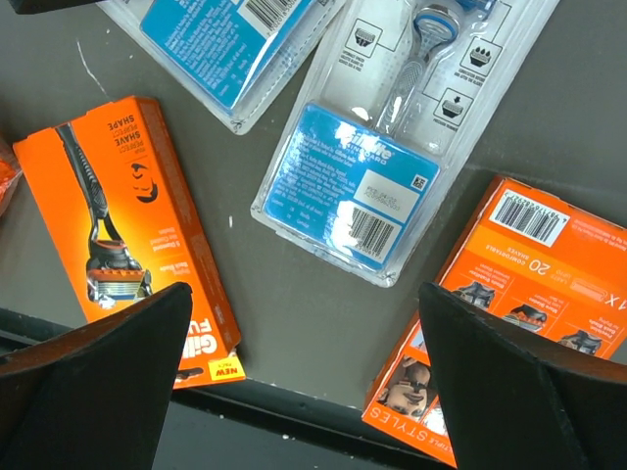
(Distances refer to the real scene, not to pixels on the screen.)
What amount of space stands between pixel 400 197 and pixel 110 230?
0.187m

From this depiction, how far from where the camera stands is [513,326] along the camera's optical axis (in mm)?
100

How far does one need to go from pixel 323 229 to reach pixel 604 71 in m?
0.167

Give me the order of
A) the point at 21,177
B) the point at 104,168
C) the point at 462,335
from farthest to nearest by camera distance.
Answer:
the point at 21,177 > the point at 104,168 > the point at 462,335

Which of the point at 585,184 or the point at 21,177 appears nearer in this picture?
the point at 585,184

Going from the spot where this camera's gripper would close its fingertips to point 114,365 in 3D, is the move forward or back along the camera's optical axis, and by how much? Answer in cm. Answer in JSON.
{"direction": "back", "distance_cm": 5.9}

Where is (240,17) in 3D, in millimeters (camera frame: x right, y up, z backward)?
(-39, 119, -205)

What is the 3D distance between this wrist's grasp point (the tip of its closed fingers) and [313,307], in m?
0.116

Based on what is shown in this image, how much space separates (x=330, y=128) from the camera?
209mm

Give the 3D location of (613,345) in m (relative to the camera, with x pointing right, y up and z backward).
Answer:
(0.161, -0.057, -0.204)

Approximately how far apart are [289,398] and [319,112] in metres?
0.216

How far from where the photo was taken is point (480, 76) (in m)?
0.204

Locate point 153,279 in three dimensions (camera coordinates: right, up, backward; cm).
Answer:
(-10.7, -2.8, -25.5)

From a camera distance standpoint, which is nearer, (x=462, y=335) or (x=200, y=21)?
(x=462, y=335)

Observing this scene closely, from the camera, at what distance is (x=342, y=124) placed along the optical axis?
20.8cm

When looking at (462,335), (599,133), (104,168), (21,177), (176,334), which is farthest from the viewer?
(21,177)

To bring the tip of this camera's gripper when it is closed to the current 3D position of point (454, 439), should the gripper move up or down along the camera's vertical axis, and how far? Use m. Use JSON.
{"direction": "down", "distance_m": 0.040}

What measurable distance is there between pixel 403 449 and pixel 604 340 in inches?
6.39

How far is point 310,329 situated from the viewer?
26.6 centimetres

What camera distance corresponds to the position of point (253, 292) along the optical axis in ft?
0.880

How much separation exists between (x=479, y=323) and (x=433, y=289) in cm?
3.4

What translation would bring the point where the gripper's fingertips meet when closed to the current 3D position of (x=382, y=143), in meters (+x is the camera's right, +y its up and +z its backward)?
(0.041, 0.071, -0.057)

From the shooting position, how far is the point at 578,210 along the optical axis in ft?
0.627

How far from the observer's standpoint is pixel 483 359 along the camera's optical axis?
9.5cm

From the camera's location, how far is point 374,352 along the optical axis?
261 mm

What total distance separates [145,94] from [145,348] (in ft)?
0.647

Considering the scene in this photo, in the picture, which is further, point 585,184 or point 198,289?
point 198,289
